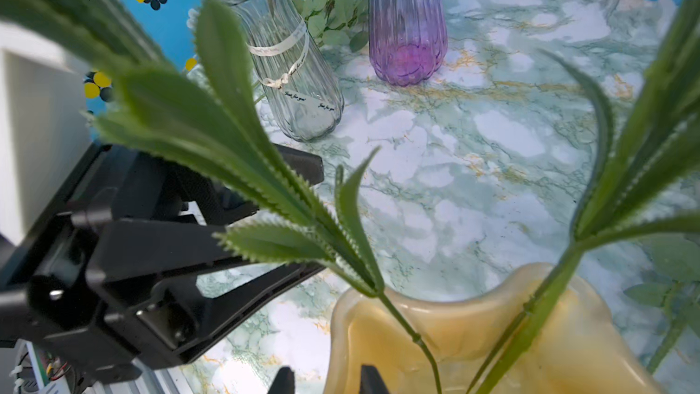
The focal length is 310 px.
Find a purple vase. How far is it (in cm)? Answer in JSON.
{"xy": [407, 25], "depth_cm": 37.4}
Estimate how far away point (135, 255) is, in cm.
10.1
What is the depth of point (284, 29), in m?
0.325
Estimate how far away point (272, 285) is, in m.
0.136
